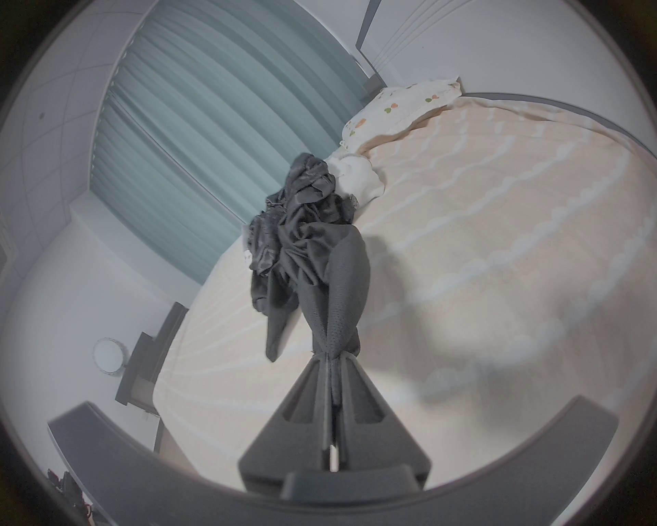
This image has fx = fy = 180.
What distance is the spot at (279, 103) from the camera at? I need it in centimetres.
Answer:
103.7
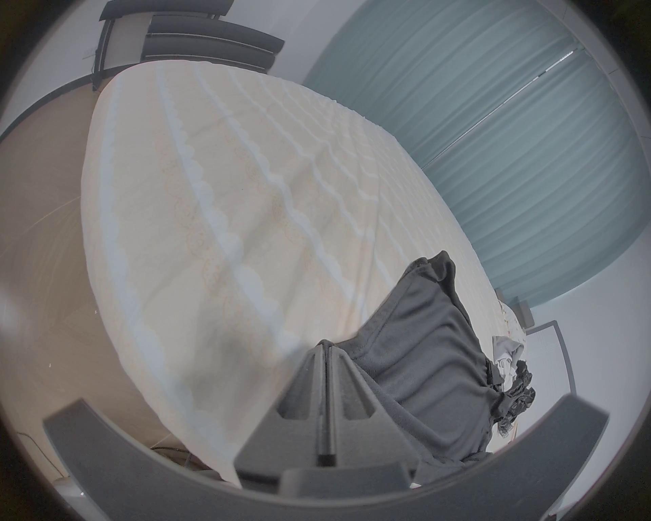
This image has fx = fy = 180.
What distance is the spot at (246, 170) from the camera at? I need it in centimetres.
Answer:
15.4
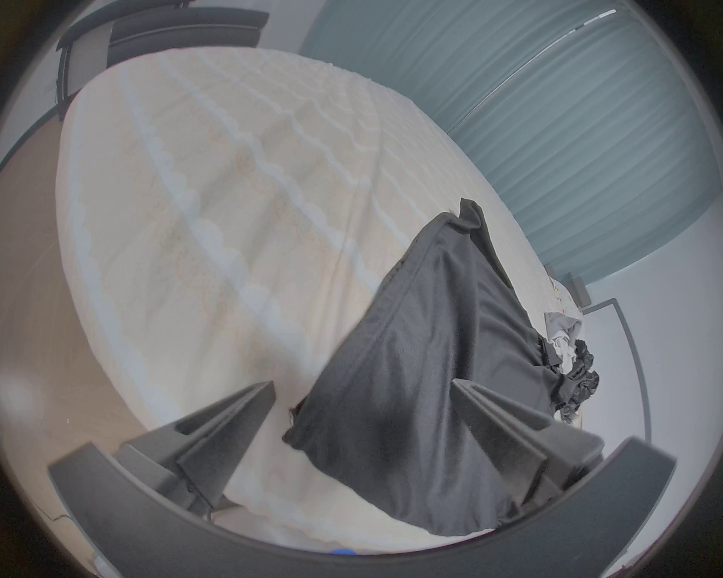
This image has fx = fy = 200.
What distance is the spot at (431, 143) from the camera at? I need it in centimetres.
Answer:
49.1
